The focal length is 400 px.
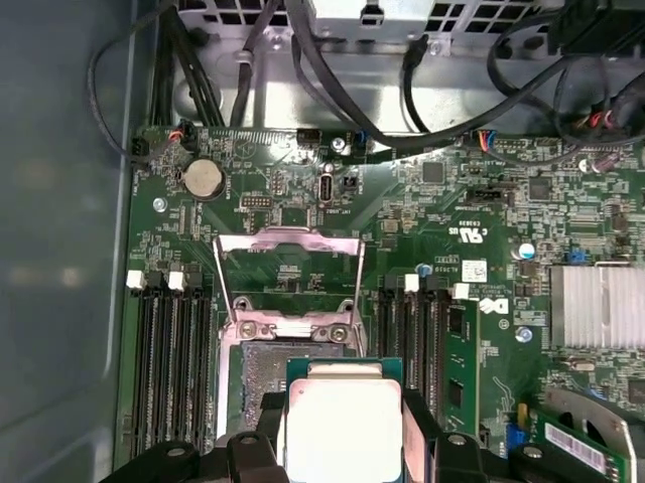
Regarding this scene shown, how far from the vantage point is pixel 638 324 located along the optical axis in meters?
0.200

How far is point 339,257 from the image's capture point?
212 mm

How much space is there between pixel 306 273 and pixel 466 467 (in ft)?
0.429

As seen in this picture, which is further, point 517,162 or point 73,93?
point 517,162

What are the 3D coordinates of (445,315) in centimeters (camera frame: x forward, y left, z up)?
(20.1, -6.3, -3.5)

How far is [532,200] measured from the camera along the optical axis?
0.706ft

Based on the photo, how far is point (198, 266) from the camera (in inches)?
8.28

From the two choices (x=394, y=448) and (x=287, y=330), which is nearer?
(x=394, y=448)

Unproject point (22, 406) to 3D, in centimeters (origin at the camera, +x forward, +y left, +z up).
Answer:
(14.3, 10.8, -5.8)

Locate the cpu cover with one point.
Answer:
(289,240)

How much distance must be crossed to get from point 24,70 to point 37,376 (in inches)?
4.40

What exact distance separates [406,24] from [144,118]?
0.515 feet

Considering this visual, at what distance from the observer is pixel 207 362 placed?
8.08 inches

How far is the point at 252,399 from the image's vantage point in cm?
19.6

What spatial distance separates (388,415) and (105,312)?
14.4 cm

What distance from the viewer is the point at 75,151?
0.168m

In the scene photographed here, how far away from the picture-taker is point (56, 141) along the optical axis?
156 millimetres

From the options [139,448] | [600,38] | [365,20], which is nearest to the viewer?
[365,20]
